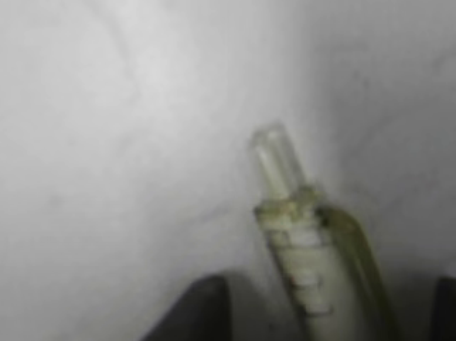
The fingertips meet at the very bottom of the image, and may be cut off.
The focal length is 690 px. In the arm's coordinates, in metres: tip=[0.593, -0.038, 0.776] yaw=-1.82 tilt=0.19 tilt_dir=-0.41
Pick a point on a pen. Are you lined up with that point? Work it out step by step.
Pen: at (336, 316)
Going straight down, the gripper lands at: (327, 326)
Gap right in the picture ~ 0.001 m
Gap up in the picture ~ 0.004 m
Picture right, in the arm's axes = (cos(yaw), sin(yaw)) = (cos(-1.82), sin(-1.82)) = (-0.247, -0.969)
Picture up, in the arm's axes = (-sin(yaw), cos(yaw)) = (0.969, -0.247)
Move = gap right * picture right + gap up * picture up = 0.001 * (-0.247, -0.969) + 0.004 * (0.969, -0.247) = (0.004, -0.002) m
Target = tip + move = (0.593, -0.038) + (0.004, -0.002) = (0.597, -0.040) m
Distance to move = sqrt(0.004**2 + (-0.002)**2) = 0.004 m
Lined up (within 0.02 m)? 0.004 < 0.02, so yes
